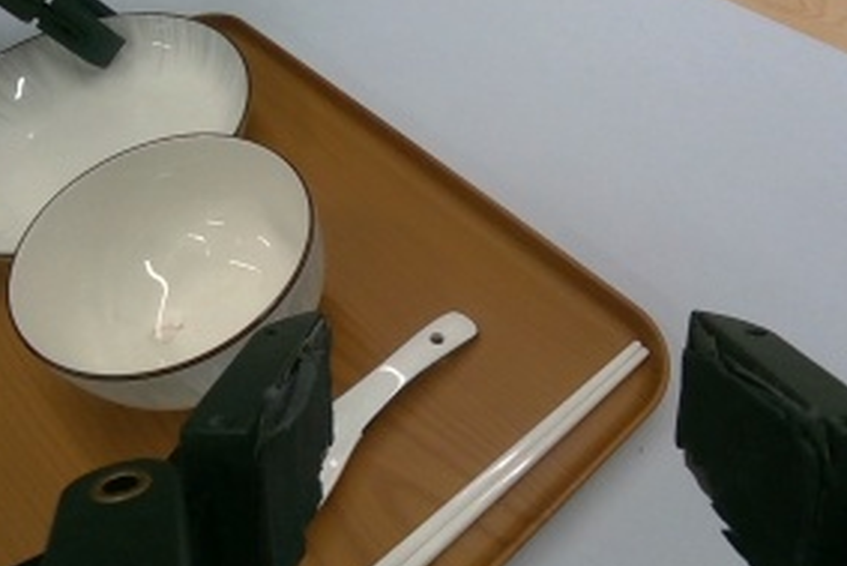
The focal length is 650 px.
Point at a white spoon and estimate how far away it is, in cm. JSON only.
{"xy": [357, 405], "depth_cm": 25.4}
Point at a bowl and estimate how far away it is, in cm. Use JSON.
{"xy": [169, 259], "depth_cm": 27.6}
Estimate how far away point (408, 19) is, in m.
0.41
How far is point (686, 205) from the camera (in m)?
0.32
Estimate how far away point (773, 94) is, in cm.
35.2
